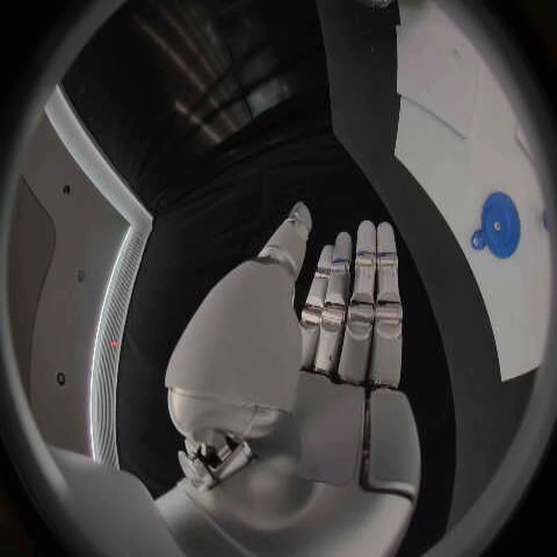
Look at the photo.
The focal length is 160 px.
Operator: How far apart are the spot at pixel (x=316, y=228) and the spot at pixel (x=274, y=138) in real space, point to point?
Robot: 74.4 cm.
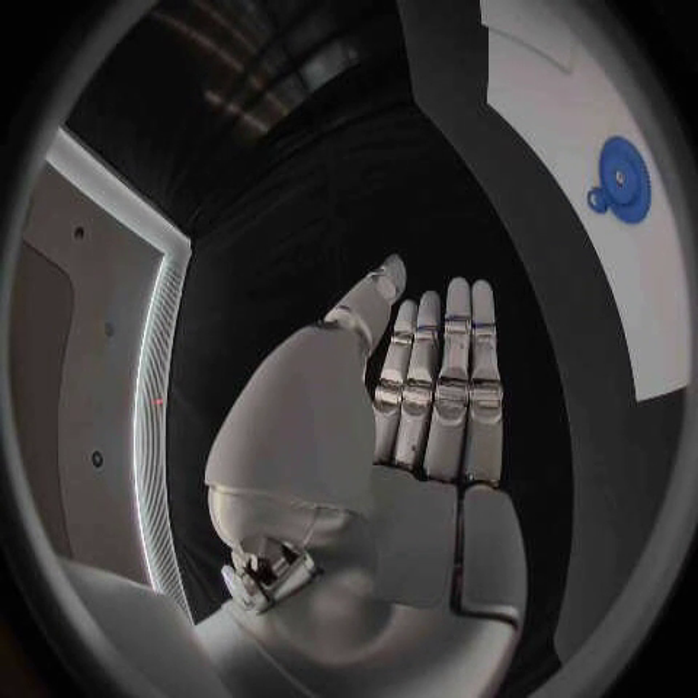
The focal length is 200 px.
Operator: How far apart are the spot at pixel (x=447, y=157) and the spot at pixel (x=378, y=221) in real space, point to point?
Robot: 43.8 cm.
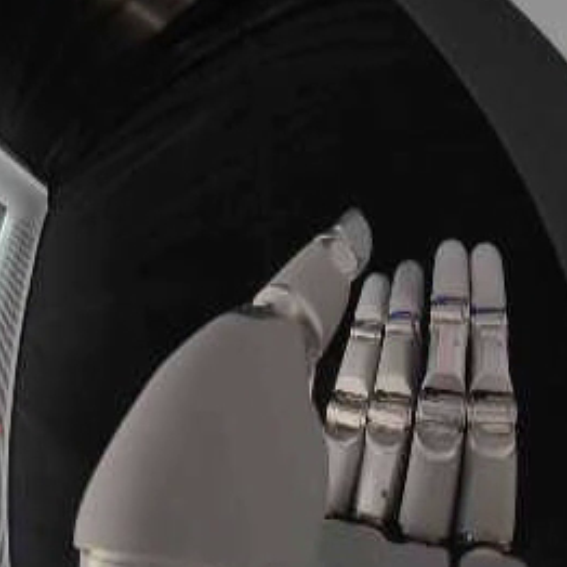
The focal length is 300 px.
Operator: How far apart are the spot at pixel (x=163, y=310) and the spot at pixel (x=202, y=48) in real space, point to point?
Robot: 91.5 cm.
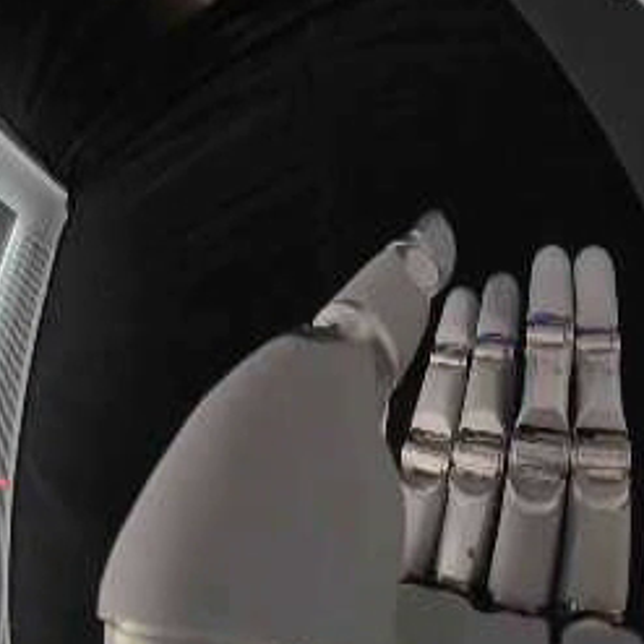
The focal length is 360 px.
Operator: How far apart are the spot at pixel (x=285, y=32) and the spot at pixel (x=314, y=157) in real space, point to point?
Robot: 50.9 cm.
